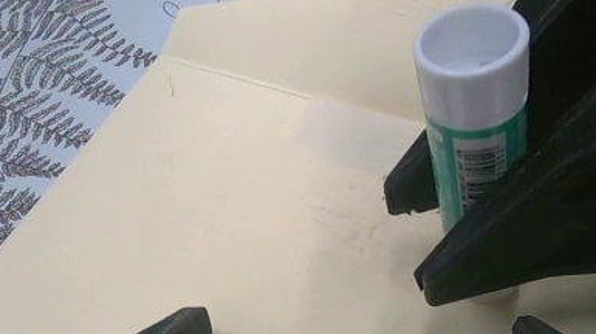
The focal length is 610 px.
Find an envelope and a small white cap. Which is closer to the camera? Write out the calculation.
Envelope: pixel (225, 194), depth ≈ 17.9 cm
Small white cap: pixel (472, 47), depth ≈ 10.7 cm
Comparison: 10.7 < 17.9
Answer: small white cap
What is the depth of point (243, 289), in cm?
16.1
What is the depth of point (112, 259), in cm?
16.6
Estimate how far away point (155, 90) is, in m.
0.202
